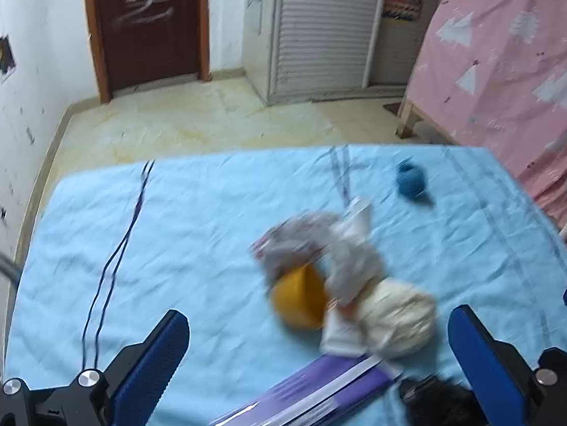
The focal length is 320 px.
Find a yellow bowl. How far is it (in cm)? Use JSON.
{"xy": [298, 294], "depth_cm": 18.5}
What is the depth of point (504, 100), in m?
1.192
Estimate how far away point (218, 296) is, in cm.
21.6
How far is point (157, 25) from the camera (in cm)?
173.9
